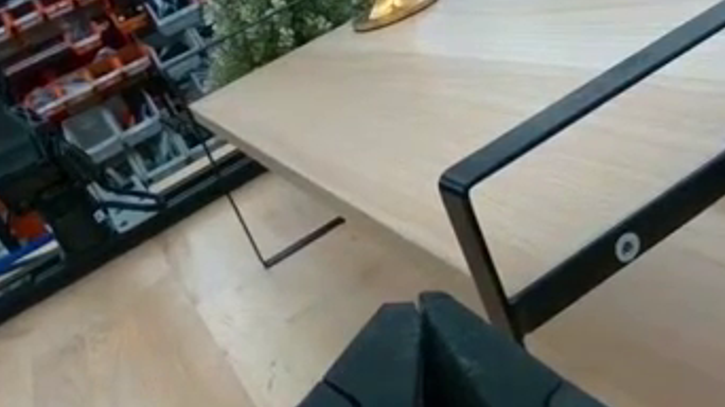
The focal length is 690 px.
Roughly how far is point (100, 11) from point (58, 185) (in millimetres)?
1943

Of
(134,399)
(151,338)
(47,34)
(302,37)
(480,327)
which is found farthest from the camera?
(47,34)

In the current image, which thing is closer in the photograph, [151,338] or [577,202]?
[577,202]

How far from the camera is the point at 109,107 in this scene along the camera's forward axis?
2.48m

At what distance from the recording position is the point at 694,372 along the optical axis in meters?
0.30

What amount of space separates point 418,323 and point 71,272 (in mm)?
704

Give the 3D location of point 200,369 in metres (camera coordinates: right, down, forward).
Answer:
(-0.112, 0.114, 0.465)

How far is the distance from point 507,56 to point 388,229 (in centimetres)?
13.7

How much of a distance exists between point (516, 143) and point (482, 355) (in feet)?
0.24

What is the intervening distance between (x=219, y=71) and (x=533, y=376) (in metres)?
0.63

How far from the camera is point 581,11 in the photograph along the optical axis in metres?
0.32

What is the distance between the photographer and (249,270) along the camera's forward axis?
57.2 centimetres

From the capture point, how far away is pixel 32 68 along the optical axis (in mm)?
2386

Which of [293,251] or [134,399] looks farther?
[293,251]

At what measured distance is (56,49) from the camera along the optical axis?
2370 mm

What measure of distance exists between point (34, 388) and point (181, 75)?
2106 millimetres

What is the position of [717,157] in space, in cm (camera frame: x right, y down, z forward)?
(8.7, -1.1, 16.9)

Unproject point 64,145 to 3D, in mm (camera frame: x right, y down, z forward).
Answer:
(-312, -61, 705)

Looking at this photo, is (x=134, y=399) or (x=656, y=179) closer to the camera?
(x=656, y=179)

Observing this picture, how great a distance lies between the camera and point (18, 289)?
27.66 inches

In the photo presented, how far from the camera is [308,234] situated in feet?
1.93

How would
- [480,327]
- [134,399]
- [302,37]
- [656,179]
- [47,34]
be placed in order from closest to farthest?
[480,327], [656,179], [134,399], [302,37], [47,34]

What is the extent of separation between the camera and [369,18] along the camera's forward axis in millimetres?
490
